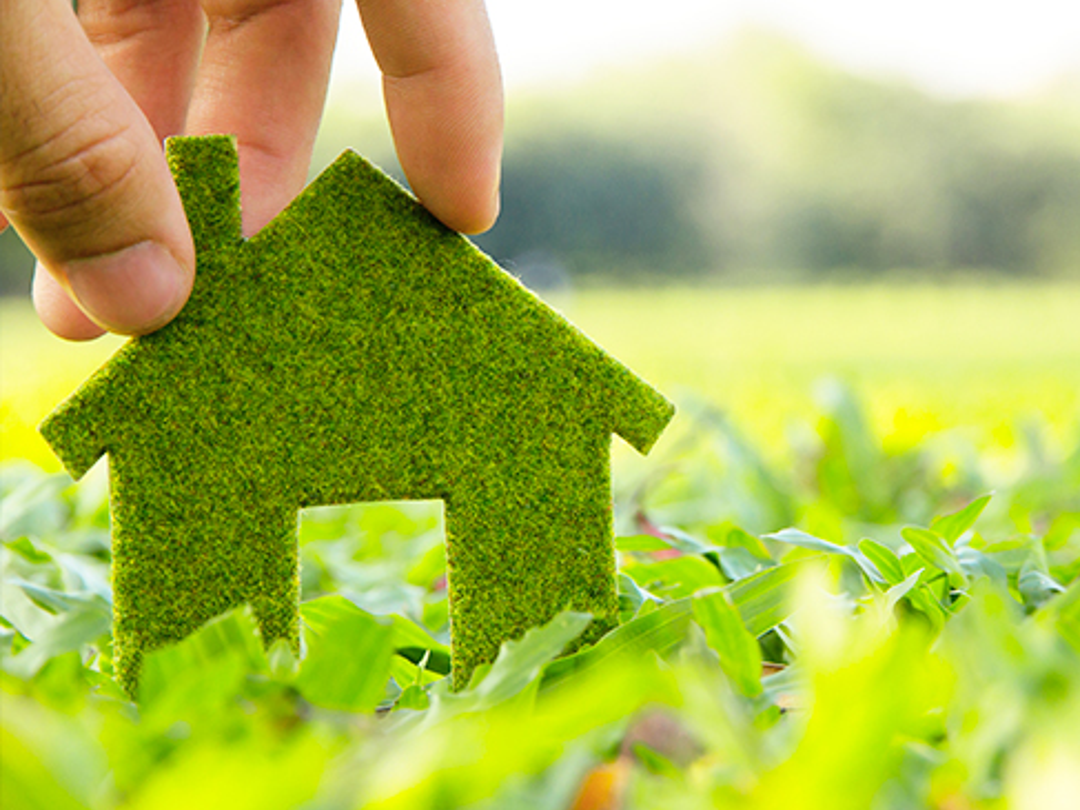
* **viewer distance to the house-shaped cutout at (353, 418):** 21 centimeters
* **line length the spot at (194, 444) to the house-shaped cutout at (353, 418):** 2 centimeters
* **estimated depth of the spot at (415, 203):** 21 centimeters
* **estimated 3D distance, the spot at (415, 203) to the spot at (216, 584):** 6 centimeters
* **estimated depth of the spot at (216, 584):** 20 centimeters
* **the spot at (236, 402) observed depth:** 20 centimeters
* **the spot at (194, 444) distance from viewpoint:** 20 centimeters
